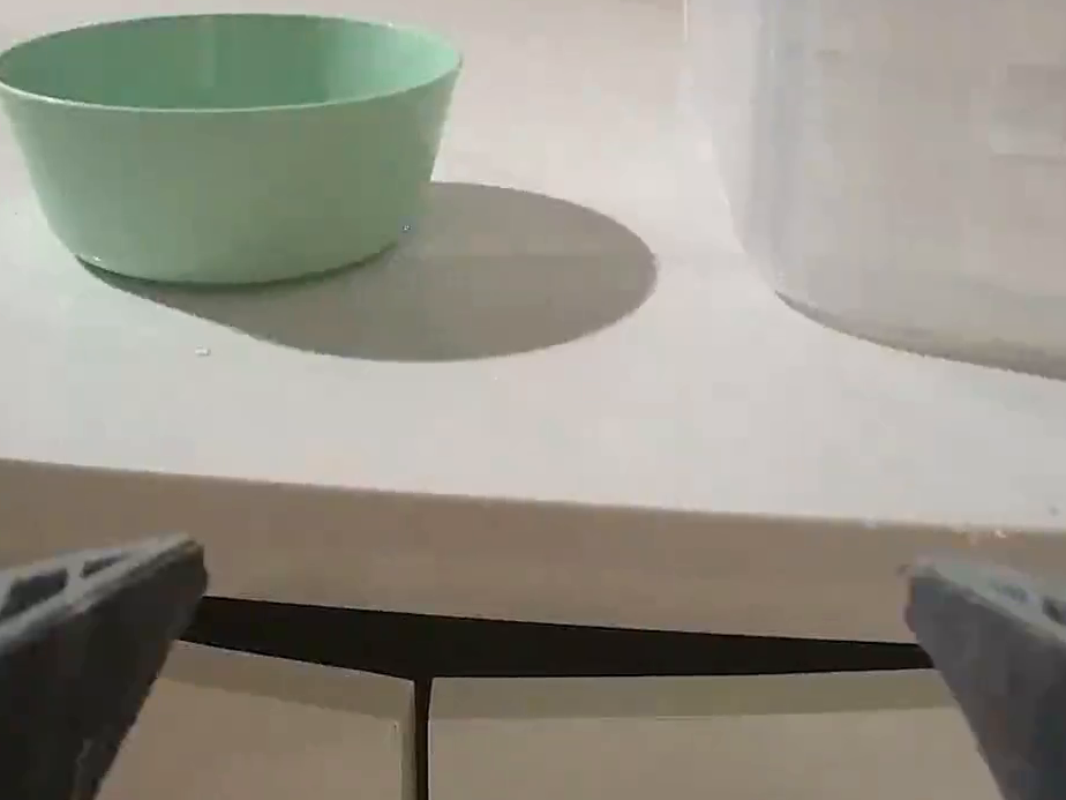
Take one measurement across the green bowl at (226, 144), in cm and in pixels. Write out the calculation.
True span ≈ 9.8 cm
Opposite edges: (21, 151), (438, 151)
Span in pixels = 438 - 21 = 417 px
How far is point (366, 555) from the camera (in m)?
0.194
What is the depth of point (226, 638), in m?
0.196
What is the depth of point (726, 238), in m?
0.312
